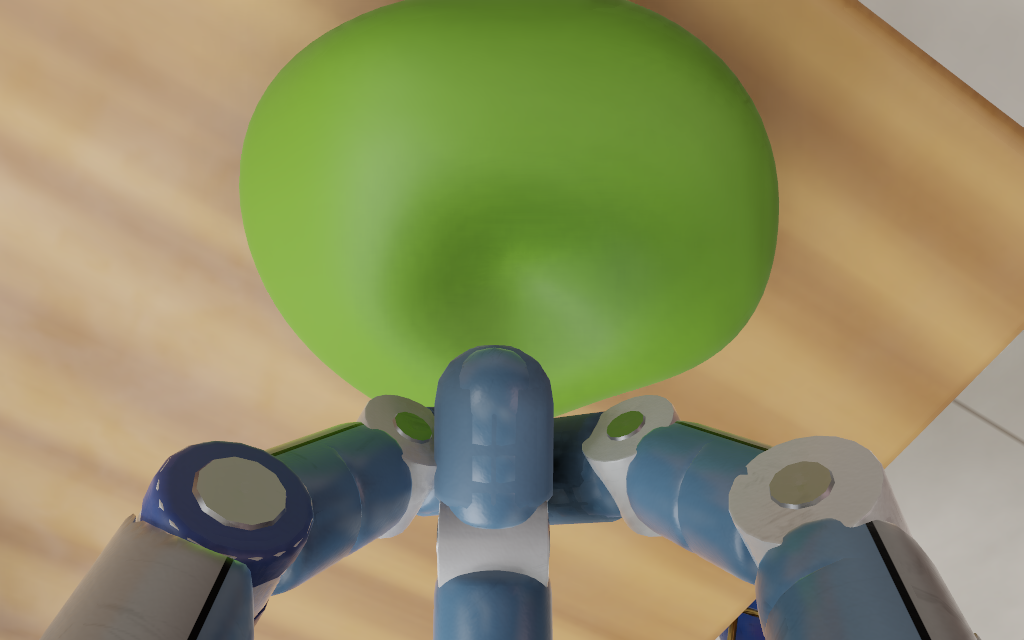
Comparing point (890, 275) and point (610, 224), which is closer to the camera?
point (610, 224)

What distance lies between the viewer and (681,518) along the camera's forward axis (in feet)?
0.305

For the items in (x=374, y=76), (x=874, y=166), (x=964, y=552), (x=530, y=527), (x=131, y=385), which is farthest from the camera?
(x=964, y=552)

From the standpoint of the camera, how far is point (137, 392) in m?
0.251

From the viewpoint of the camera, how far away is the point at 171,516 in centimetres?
7.1

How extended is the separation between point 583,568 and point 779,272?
14.6cm

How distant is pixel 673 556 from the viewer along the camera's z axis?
292 mm

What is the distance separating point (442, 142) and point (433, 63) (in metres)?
0.014

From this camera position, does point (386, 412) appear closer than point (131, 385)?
Yes

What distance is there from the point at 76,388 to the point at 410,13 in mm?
200

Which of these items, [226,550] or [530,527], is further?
[530,527]

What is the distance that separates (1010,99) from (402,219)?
1198 millimetres

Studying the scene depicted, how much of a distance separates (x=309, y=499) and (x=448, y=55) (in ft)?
0.268

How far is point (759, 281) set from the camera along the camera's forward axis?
0.160 metres

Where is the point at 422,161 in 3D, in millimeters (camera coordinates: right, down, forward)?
(-17, -29, 129)

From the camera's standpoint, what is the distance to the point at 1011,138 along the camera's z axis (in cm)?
22.2

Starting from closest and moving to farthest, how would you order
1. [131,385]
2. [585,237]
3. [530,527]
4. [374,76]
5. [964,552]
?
[530,527] → [374,76] → [585,237] → [131,385] → [964,552]

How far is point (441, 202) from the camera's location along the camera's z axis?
13.5cm

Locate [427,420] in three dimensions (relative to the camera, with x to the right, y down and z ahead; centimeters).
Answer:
(-1.4, 1.6, 11.3)

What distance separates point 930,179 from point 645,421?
0.574 feet

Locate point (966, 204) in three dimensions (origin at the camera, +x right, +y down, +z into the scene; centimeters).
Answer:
(15.0, -3.8, 23.0)

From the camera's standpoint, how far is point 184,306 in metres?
0.238

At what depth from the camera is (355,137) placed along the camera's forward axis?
0.130m
